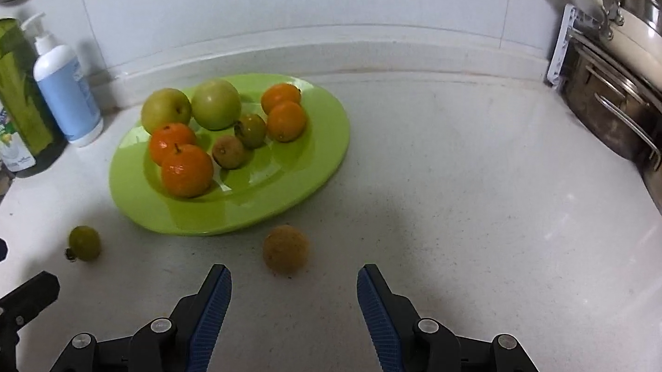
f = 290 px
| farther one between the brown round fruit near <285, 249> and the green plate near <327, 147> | The green plate. |
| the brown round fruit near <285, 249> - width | 2.9 cm. |
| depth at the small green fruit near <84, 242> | 17.2 cm. |
